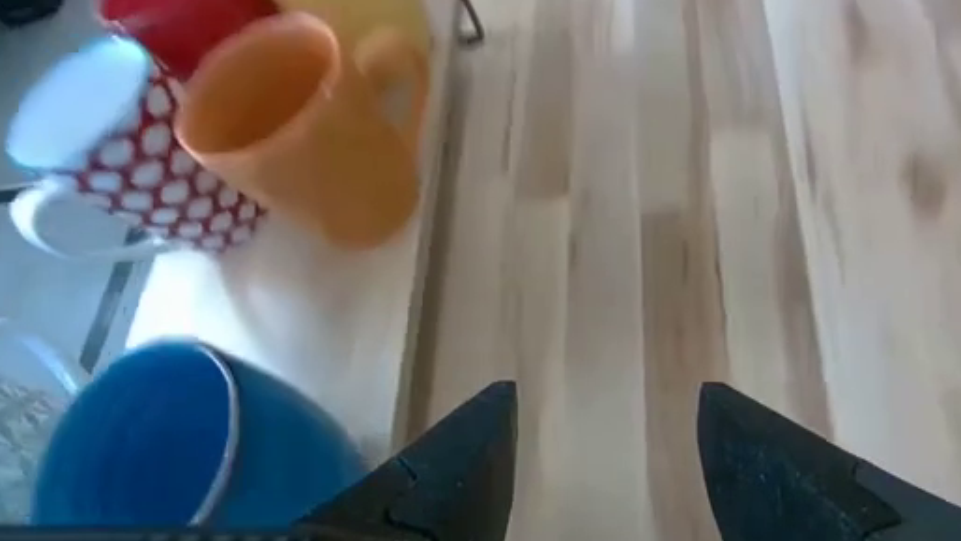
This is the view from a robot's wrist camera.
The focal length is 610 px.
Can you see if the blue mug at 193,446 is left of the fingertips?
yes
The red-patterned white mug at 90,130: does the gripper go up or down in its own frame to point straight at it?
up
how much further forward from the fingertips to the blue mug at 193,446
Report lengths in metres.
approx. 0.121 metres
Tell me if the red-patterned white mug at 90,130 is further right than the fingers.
no
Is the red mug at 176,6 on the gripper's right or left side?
left
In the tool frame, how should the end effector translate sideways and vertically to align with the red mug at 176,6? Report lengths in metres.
left: 0.216 metres, up: 0.096 metres
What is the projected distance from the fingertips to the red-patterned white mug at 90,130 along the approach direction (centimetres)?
approx. 20.2 centimetres
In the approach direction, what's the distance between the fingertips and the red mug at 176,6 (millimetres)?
approx. 257 millimetres
